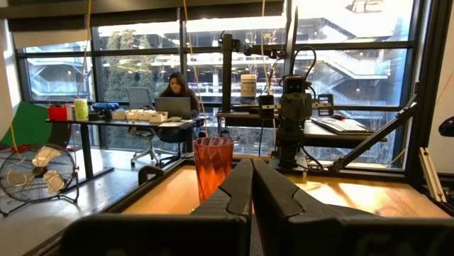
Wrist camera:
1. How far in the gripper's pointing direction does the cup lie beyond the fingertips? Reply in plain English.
The approach-axis offset between the TCP and the cup is 0.347 m.
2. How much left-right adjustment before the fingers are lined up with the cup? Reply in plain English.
The left/right displacement of the cup relative to the tool tip is 0.044 m left.
